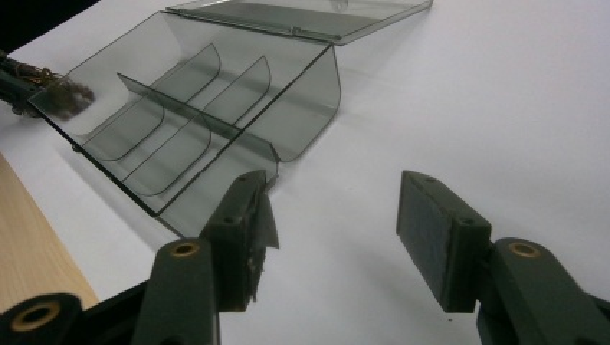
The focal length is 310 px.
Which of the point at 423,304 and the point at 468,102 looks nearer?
the point at 423,304

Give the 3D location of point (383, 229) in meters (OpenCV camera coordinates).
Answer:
(0.037, 0.027, 0.148)

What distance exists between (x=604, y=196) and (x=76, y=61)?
46.2 cm

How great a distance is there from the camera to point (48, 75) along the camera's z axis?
0.287m

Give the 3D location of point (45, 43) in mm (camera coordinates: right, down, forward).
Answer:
(-342, -170, 410)

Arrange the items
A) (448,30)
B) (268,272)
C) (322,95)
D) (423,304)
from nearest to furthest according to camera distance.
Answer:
(423,304) → (268,272) → (322,95) → (448,30)

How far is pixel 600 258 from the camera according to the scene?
0.120m

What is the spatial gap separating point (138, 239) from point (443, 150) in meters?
0.176

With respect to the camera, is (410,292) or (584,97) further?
(584,97)

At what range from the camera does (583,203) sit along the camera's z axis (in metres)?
0.133

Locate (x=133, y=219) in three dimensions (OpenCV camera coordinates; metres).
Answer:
(-0.103, 0.028, 0.188)

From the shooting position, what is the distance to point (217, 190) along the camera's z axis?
5.51 inches

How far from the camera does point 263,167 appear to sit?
166 millimetres

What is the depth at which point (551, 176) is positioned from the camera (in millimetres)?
143

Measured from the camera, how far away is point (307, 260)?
5.81 inches

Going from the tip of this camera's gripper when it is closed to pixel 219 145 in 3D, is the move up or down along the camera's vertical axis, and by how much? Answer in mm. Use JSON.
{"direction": "up", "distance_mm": 23}

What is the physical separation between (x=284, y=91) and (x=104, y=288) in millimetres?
139

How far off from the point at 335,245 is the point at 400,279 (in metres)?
0.033

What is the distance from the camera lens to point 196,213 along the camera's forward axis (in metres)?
0.137

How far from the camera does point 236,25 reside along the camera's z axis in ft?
0.680

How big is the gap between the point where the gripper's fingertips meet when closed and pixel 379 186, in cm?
5.8

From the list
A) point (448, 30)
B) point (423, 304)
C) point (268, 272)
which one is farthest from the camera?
point (448, 30)

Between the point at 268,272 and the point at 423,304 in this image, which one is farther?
the point at 268,272

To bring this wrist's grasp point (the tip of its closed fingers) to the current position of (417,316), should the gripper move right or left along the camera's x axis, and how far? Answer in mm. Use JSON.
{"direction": "right", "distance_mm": 36}

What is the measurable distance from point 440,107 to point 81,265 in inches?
8.91

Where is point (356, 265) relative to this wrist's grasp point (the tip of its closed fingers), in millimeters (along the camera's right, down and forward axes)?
(14, 35, 29)

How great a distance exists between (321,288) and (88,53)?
382 millimetres
